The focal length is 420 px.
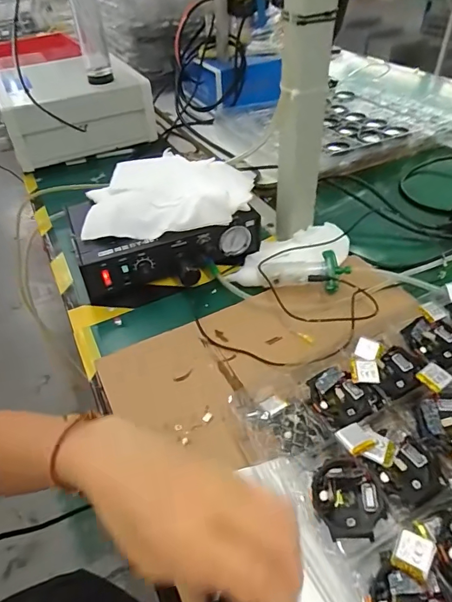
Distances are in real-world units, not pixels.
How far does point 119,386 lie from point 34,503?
2.805 ft

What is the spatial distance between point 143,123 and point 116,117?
0.055 metres

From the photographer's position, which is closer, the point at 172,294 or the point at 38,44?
the point at 172,294

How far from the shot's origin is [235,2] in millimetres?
825

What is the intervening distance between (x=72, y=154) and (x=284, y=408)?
26.36 inches

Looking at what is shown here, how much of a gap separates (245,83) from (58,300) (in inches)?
43.74

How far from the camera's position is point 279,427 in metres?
0.369

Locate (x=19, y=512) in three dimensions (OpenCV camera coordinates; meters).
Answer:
(-0.511, 0.520, 1.067)

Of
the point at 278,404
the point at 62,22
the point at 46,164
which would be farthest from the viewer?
the point at 62,22

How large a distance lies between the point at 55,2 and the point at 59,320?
1.442m

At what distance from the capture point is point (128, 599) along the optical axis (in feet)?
1.383

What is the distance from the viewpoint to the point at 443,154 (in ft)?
2.524

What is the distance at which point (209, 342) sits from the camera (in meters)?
0.469

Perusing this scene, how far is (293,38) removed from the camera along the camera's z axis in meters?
0.405

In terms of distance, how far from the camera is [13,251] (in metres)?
1.924

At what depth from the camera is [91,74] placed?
755 mm

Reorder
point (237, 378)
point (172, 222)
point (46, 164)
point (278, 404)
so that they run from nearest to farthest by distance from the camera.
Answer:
point (278, 404)
point (237, 378)
point (172, 222)
point (46, 164)

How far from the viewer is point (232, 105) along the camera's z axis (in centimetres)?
88.6

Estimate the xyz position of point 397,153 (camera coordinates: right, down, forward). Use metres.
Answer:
(0.317, -0.274, 0.761)

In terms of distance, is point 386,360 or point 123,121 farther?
point 123,121

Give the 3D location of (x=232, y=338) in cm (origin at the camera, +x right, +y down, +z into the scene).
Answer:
(0.7, 4.0, 47.2)

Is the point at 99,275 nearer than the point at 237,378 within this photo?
No

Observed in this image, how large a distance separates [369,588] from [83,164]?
808 millimetres
